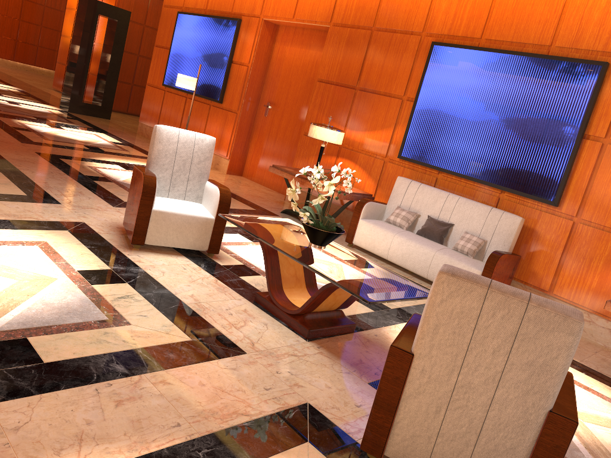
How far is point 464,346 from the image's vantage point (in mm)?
2064

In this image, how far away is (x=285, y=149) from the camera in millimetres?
8614

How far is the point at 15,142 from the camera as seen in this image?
703 centimetres

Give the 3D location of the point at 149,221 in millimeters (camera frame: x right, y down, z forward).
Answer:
(-1233, 108, 4179)

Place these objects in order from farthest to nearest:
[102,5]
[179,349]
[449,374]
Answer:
[102,5] → [179,349] → [449,374]

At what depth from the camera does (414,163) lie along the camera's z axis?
6.43 meters

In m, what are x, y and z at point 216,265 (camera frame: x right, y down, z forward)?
(-0.73, 0.47, 4.35)

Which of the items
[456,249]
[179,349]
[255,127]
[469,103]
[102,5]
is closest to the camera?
[179,349]

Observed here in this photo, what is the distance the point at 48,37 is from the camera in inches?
847

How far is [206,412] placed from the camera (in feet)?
7.75

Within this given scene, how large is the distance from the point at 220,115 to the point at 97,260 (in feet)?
19.1

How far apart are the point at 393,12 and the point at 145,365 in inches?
224

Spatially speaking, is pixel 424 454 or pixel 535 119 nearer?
pixel 424 454

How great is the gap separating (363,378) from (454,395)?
1.03 meters

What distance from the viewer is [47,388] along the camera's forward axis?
2.24m

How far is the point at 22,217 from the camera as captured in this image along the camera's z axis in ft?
13.9

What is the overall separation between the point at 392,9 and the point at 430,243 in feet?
10.5

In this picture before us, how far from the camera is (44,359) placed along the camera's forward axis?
2.43 m

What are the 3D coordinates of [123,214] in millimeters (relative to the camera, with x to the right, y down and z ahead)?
(-1744, 63, 5075)

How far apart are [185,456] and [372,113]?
557 cm

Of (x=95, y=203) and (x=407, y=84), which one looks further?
(x=407, y=84)

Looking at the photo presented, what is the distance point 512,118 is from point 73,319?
4712 mm

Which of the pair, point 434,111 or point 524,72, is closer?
point 524,72
